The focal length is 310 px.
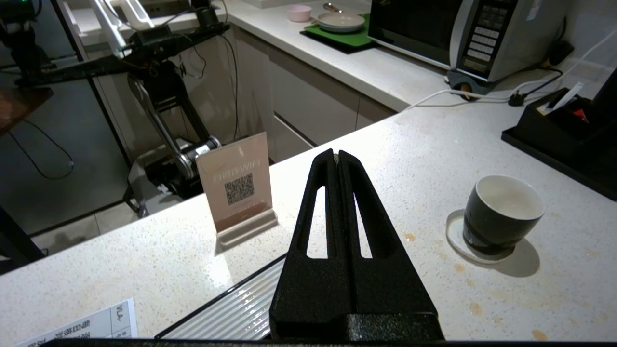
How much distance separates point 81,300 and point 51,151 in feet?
4.208

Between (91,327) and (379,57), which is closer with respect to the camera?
(91,327)

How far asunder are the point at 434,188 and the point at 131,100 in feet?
4.779

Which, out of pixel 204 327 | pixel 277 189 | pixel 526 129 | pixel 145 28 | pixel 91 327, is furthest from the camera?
pixel 145 28

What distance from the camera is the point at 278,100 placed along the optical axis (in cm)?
147.3

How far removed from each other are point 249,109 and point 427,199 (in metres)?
1.420

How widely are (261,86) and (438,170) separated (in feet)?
3.779

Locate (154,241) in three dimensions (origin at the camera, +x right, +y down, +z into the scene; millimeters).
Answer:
(-241, 96, 481)

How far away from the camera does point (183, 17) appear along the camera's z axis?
4.491 feet

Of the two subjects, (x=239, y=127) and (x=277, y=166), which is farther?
(x=239, y=127)

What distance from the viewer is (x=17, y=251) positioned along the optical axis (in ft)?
3.619

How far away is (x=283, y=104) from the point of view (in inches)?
57.25

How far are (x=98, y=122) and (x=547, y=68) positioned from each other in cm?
177.1

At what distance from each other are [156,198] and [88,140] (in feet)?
1.439

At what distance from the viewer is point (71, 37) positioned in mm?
1217

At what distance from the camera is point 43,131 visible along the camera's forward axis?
1.293 meters

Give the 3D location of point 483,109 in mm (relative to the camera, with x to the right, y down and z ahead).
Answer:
(447, -182, 808)

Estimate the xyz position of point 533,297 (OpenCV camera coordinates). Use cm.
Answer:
(30.5, 16.1, 42.7)

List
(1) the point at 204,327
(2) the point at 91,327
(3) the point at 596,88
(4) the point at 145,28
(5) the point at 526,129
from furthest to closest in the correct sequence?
(4) the point at 145,28
(3) the point at 596,88
(5) the point at 526,129
(2) the point at 91,327
(1) the point at 204,327

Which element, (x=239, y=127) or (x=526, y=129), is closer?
(x=526, y=129)

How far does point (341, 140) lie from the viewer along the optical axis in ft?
2.289

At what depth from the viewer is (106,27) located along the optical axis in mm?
1111

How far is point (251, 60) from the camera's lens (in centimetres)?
152.6
